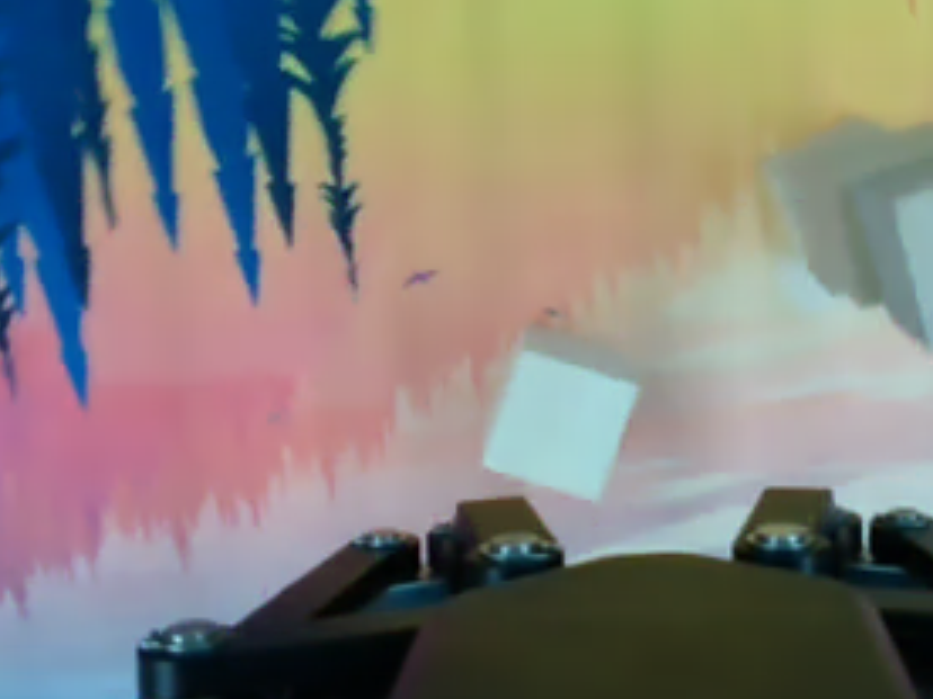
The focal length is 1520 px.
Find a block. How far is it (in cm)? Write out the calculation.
Pixel: (566, 406)
Endpoints: (506, 393), (624, 434)
Apparent size = sqrt((624 - 506)**2 + (434 - 393)**2) = 125 px
True size ~ 3.0 cm
Depth = focal length * true size / apparent size = 1520 * 3.0 / 125 = 36.5 cm
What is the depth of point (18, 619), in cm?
38.4
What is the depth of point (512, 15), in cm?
38.4
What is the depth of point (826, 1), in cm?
39.3
